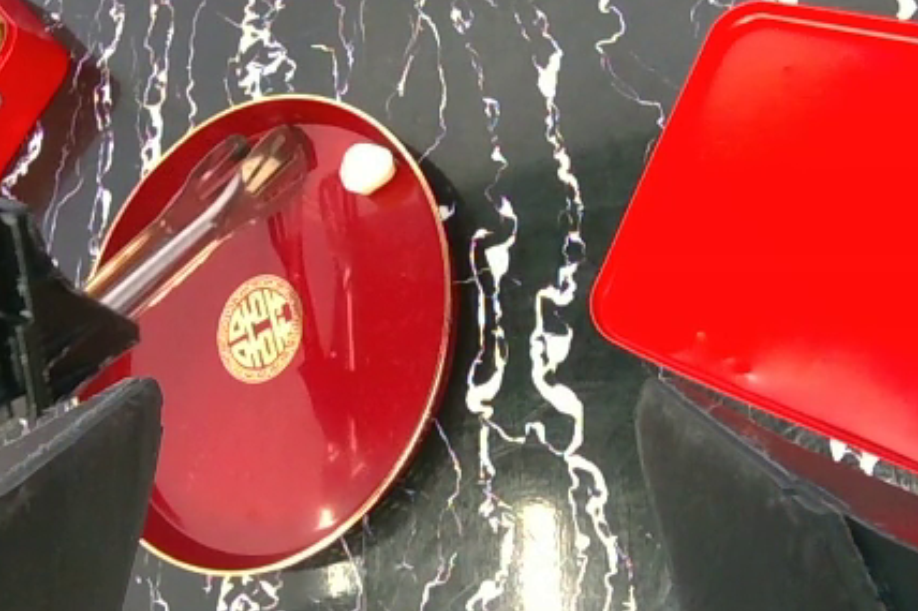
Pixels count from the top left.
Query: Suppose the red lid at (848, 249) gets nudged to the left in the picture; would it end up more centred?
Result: Yes.
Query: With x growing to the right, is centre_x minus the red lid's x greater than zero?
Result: No.
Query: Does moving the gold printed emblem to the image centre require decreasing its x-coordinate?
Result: No.
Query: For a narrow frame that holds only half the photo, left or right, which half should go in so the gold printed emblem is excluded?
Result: Right.
